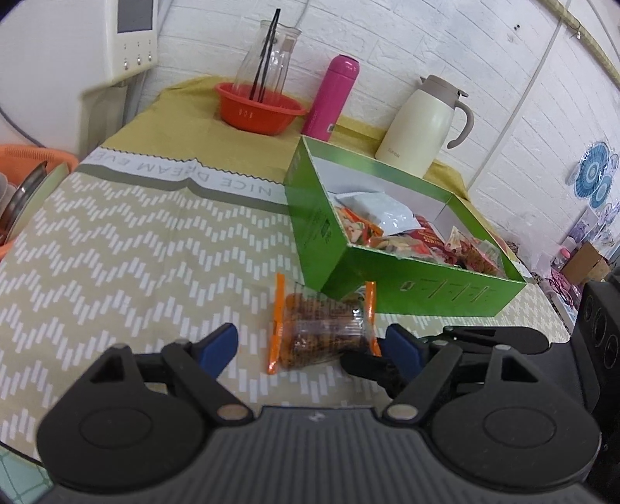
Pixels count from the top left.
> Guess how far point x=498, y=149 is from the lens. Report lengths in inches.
29.3 in
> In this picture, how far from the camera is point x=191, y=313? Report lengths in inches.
7.3 in
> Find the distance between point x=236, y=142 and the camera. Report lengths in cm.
41.9 cm
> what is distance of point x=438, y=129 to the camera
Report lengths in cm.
57.3 cm
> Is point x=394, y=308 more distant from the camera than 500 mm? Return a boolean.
false
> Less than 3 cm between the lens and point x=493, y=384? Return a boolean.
false
